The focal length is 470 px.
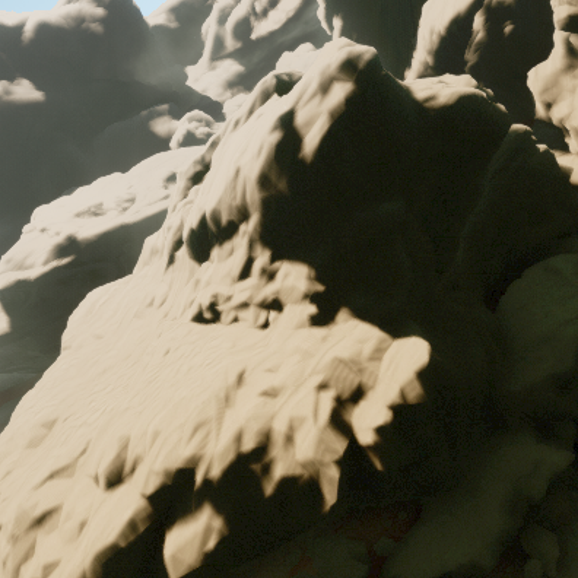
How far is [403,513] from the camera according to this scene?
11.2 meters

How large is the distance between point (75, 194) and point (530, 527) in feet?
213

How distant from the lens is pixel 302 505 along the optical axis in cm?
968

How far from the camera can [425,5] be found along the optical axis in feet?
113

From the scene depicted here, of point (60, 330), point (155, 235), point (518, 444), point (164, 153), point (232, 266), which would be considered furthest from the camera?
point (164, 153)

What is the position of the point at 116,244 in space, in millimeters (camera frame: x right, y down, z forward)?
(-16575, -3870, 48075)

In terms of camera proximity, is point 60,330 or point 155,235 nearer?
point 155,235

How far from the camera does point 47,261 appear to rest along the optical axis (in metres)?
46.2

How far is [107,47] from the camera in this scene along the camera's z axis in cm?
8709

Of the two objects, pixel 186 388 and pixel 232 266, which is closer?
pixel 186 388

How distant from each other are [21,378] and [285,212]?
66.3 m

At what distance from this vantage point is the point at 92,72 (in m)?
87.6

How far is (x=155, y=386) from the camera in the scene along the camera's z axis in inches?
540

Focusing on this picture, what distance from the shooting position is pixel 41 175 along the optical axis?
7427 cm

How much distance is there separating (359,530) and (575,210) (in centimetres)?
1709

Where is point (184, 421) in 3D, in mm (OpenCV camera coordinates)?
(-2549, 3337, 11480)

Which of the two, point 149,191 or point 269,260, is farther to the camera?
point 149,191

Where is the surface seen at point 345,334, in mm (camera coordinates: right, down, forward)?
(1429, 1206, 11472)

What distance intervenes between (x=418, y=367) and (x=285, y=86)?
1355 centimetres

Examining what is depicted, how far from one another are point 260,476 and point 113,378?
9388 mm

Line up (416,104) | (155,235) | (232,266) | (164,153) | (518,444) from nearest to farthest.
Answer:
(518,444)
(416,104)
(232,266)
(155,235)
(164,153)

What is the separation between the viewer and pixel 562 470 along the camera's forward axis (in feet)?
33.9

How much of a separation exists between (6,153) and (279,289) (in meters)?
76.4
